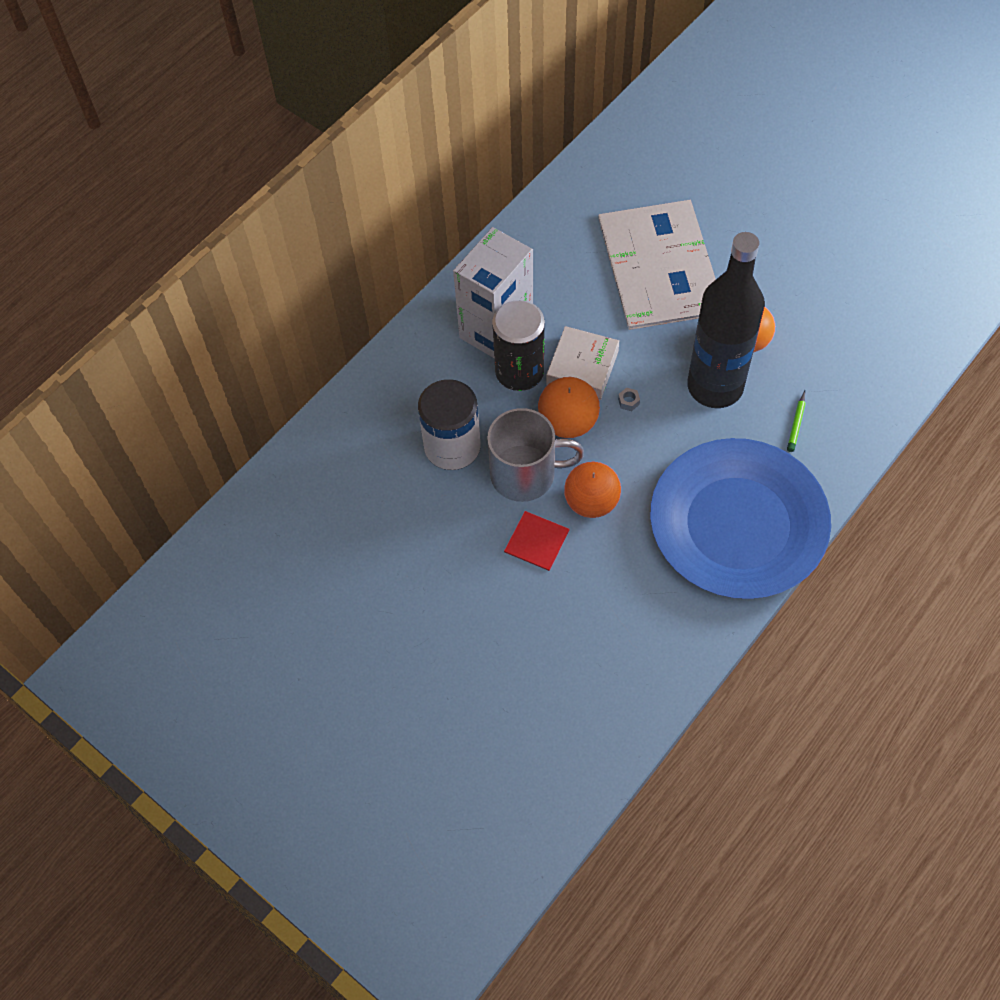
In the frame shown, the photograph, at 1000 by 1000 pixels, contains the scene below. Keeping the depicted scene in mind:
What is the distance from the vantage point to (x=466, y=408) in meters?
1.669

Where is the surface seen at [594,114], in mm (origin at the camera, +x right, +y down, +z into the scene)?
(171, -699, 2450)

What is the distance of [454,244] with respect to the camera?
7.536 feet

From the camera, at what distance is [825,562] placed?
2.528 m

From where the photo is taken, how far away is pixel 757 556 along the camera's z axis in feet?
5.518

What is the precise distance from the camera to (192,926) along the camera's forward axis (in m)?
2.254

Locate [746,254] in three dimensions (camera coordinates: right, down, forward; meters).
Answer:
(0.280, -0.279, 1.533)

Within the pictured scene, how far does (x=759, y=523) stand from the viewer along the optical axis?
170.3 centimetres

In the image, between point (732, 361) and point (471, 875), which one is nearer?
point (471, 875)

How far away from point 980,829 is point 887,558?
20.31 inches

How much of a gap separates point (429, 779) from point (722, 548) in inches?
18.20

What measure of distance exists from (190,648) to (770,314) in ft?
2.834

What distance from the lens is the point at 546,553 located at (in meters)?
1.691

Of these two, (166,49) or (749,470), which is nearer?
(749,470)

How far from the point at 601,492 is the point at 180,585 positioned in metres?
0.538

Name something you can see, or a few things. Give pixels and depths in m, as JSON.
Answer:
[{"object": "plate", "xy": [740, 518], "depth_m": 1.707}, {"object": "tile", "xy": [537, 540], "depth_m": 1.699}]

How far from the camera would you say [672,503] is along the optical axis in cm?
171.0

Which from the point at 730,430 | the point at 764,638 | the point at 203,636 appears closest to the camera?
the point at 203,636
